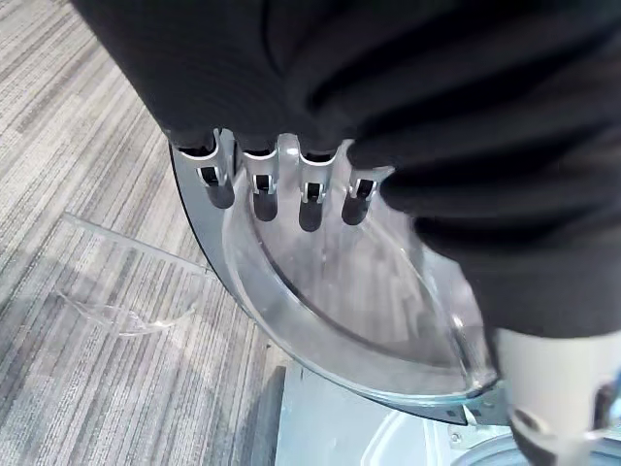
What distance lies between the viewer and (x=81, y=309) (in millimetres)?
424

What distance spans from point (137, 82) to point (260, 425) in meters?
0.58

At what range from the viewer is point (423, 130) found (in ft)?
0.20

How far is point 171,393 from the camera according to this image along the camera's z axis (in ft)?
1.50

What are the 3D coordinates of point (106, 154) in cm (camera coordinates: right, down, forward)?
(-37.2, -15.3, 51.4)

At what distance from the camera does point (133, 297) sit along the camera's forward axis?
46.7cm

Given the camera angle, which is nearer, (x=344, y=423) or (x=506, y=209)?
(x=506, y=209)

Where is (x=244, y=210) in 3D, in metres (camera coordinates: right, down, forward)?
(-0.059, -0.026, 0.233)

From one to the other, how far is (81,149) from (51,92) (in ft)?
0.36

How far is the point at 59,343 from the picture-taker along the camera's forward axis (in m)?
0.40

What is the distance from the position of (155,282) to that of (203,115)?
48.5 cm

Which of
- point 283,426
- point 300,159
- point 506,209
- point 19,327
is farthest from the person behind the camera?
point 283,426

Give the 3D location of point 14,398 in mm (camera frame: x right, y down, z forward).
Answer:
(-376, 192, 355)

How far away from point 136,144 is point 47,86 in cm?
15.2

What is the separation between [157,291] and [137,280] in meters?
0.04

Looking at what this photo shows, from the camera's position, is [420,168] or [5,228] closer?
[420,168]

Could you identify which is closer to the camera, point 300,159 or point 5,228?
point 300,159

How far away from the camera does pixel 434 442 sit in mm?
324

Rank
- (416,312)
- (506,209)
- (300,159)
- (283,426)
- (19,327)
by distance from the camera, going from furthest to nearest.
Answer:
(283,426) > (19,327) > (416,312) > (300,159) > (506,209)

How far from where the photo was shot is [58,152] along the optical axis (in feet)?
1.53

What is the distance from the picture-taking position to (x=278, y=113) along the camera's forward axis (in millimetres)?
81

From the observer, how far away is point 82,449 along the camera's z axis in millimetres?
378

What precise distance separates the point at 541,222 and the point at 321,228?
195 millimetres
